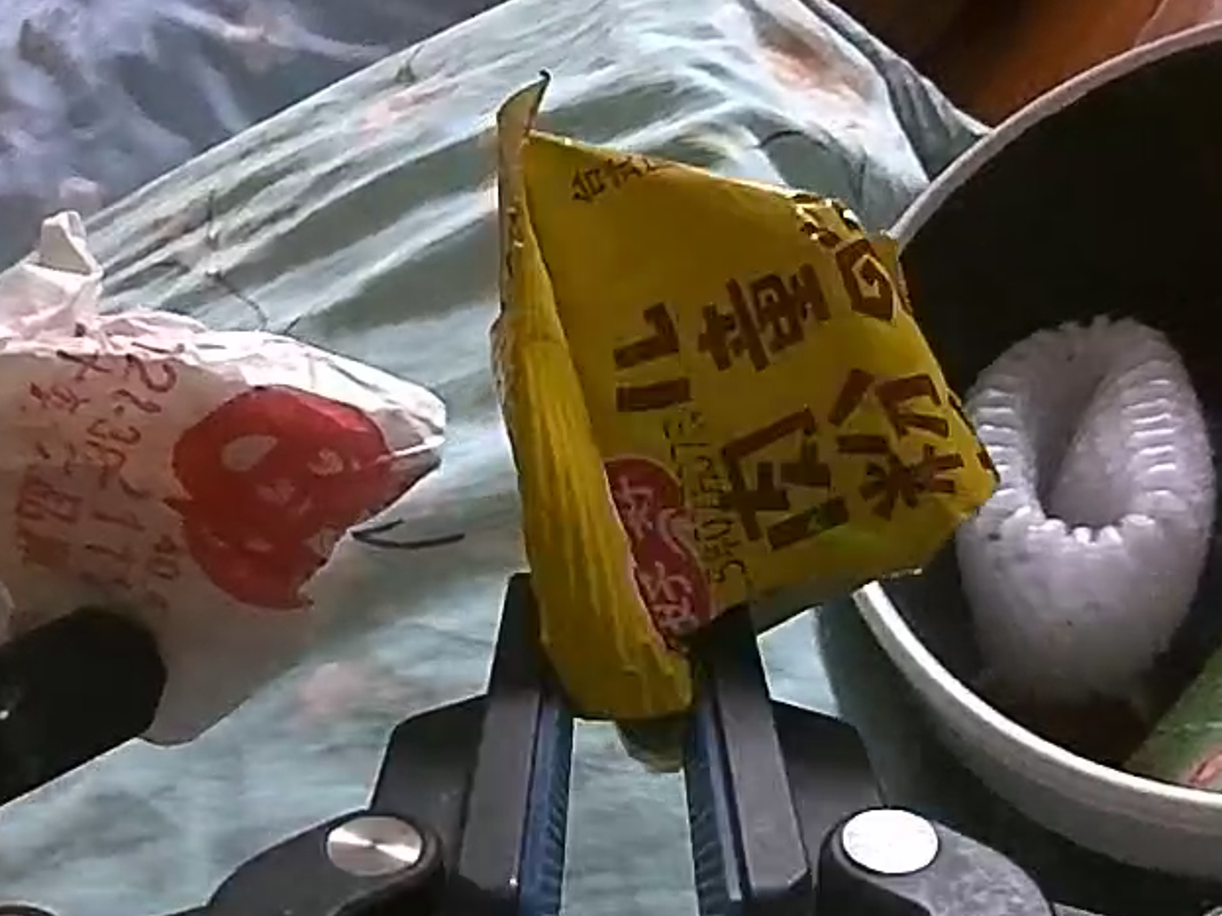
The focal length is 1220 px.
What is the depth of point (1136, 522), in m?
0.215
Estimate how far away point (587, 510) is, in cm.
10.7
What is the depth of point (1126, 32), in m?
1.104
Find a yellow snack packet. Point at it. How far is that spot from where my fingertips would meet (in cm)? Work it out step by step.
Where the fingertips would meet: at (616, 635), depth ≈ 12.9 cm
Yellow snack packet: at (724, 422), depth ≈ 11.1 cm
Ahead = object depth − fingertip depth = 11.1 − 12.9 = -1.8 cm
Right of the fingertips ≈ 1.0 cm
Down from the fingertips ≈ -2.5 cm
Total distance = √(ahead² + right² + down²) = √((-1.8)² + 1.0² + (-2.5)²) = 3.2 cm
